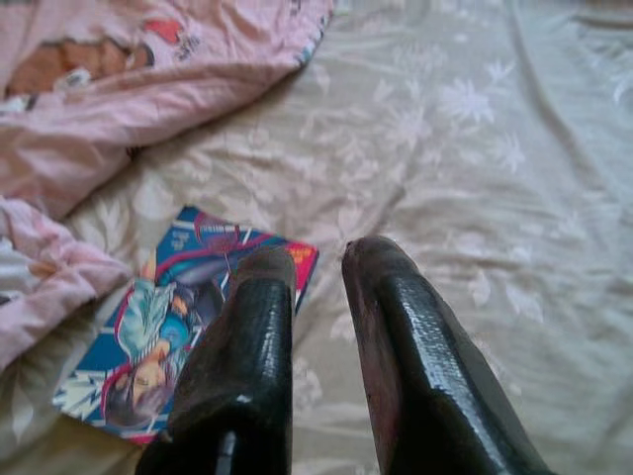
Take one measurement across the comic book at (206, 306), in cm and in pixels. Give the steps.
Real span ≈ 20.7 cm
Opposite edges: (118, 434), (260, 230)
Apparent span = √((260 - 118)² + (434 - 230)²) = 249 px
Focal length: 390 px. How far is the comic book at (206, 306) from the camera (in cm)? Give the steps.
Distance from the camera = focal length × real span / apparent span = 390 × 20.7 / 249 = 32.4 cm
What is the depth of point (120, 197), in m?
0.425
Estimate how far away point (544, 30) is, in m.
0.634
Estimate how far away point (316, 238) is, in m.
0.404
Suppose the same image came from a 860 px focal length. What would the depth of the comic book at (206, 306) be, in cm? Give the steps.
Distance from the camera = focal length × real span / apparent span = 860 × 20.7 / 249 = 71.5 cm
